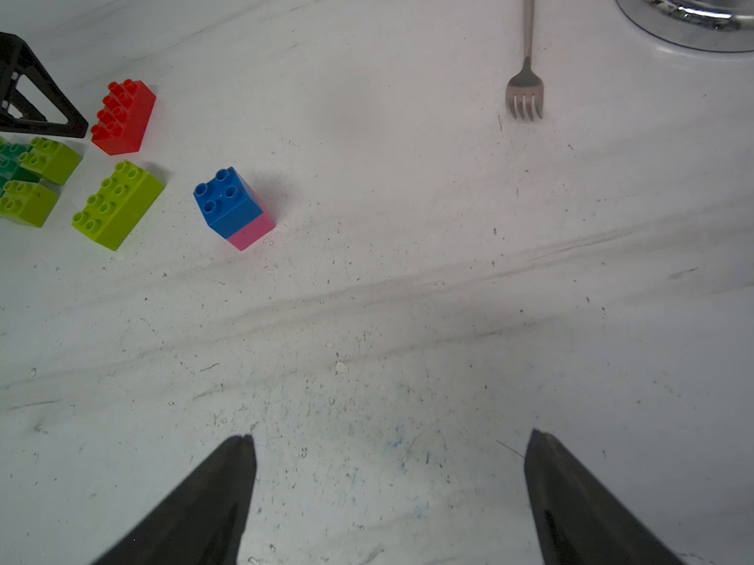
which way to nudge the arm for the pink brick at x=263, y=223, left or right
left
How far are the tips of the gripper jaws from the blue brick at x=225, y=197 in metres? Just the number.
0.196
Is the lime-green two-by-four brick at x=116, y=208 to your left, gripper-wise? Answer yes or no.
yes
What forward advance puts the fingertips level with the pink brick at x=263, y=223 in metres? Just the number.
0.173
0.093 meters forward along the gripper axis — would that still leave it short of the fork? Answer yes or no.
yes
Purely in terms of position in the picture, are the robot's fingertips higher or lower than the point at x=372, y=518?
higher
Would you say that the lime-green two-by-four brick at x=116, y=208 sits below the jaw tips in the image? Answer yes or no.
no
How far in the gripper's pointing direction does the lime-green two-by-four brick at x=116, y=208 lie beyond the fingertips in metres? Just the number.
0.194
